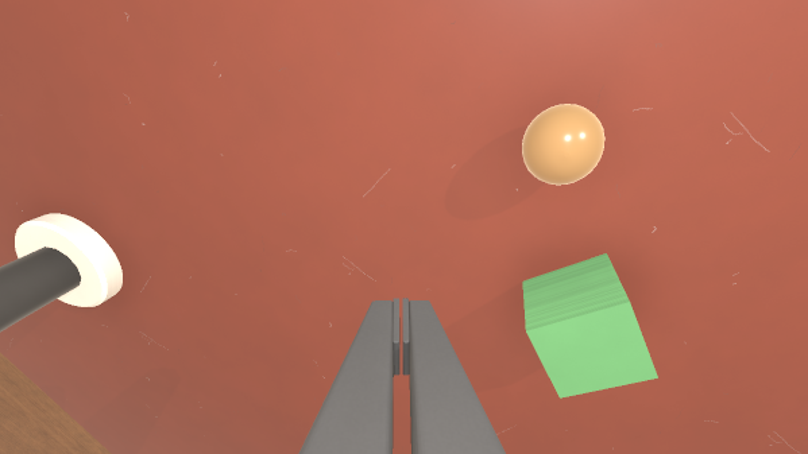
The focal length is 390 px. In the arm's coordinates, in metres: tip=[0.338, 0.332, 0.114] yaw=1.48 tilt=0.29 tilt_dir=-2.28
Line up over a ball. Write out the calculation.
Ball: pixel (563, 144)
Where the gripper would land: (457, 169)
Offset right in the picture ≈ 0.057 m
Offset up in the picture ≈ 0.028 m
Picture right, in the arm's axes = (cos(yaw), sin(yaw)) = (cos(1.48), sin(1.48)) = (0.091, 0.996)
Picture up, in the arm's axes = (-sin(yaw), cos(yaw)) = (-0.996, 0.091)
Move = offset right × picture right + offset up × picture up = 0.057 × (0.091, 0.996) + 0.028 × (-0.996, 0.091) = (-0.023, 0.059) m
Goal = tip + move = (0.338, 0.332) + (-0.023, 0.059) = (0.315, 0.391) m
Length of the move = √((-0.023)² + 0.059²) = 0.063 m
Lined up already (within 0.02 m)? 0.063 ≥ 0.02, so no
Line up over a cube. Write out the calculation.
Cube: pixel (586, 329)
Where the gripper would land: (457, 169)
Offset right in the picture ≈ 0.086 m
Offset up in the picture ≈ -0.073 m
Picture right, in the arm's axes = (cos(yaw), sin(yaw)) = (cos(1.48), sin(1.48)) = (0.091, 0.996)
Picture up, in the arm's axes = (-sin(yaw), cos(yaw)) = (-0.996, 0.091)
Move = offset right × picture right + offset up × picture up = 0.086 × (0.091, 0.996) + (-0.073) × (-0.996, 0.091) = (0.081, 0.079) m
Goal = tip + move = (0.338, 0.332) + (0.081, 0.079) = (0.419, 0.411) m
Length of the move = √(0.081² + 0.079²) = 0.113 m
Lined up already (within 0.02 m)? 0.113 ≥ 0.02, so no
